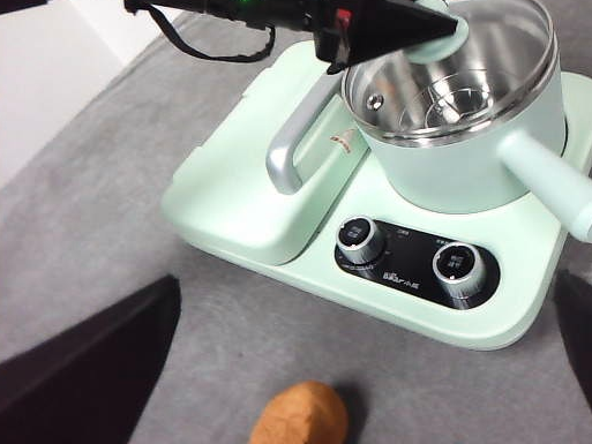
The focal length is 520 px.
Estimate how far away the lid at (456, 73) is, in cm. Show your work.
Physical size ≈ 15.1 cm
Endpoints: (375, 135), (543, 7)
Size in the image = √((543 − 375)² + (135 − 7)²) = 211 px
Distance from the camera = focal length × physical size ÷ size in the image = 520 × 15.1 ÷ 211 = 37.2 cm
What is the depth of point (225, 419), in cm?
42.2
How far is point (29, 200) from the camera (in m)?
0.76
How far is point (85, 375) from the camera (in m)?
0.09
